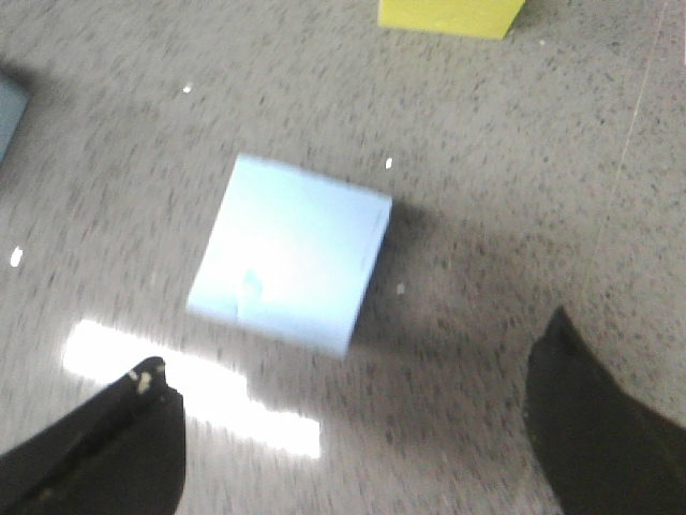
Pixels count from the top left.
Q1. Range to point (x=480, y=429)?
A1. about 236 millimeters

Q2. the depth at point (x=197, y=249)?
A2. about 245 millimeters

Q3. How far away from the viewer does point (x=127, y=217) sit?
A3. about 247 millimeters

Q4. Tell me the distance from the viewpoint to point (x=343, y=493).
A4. about 232 millimeters

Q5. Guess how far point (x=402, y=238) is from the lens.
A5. about 247 millimeters

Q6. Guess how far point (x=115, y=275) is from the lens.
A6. about 243 millimeters

